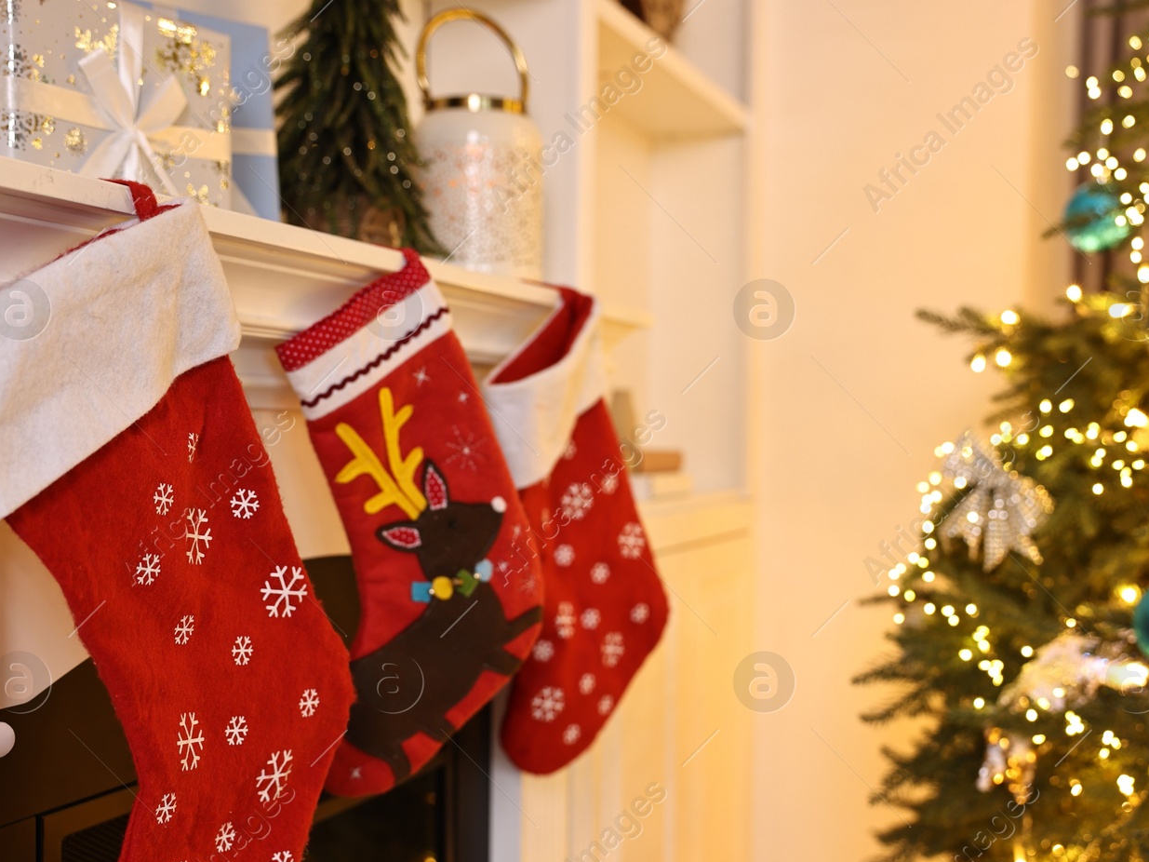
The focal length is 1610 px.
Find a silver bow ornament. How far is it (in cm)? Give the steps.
Location: (992, 504)
Endpoints: (955, 444), (1036, 561)
Size in the image = sqrt((1036 - 955)^2 + (561 - 444)^2) = 142 px
Physical size: about 14.3 cm
Depth = focal length * physical size / size in the image = 1610 * 14.3 / 142 = 162.1 cm
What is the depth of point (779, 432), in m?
2.297
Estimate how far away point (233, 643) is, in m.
1.120
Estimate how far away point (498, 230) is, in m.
1.484
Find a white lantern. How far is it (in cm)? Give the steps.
Location: (481, 168)
Endpoints: (451, 10), (501, 273)
Size in the image = sqrt((501 - 451)^2 + (273 - 10)^2) = 268 px
Physical size: about 24.4 cm
Depth = focal length * physical size / size in the image = 1610 * 24.4 / 268 = 146.6 cm
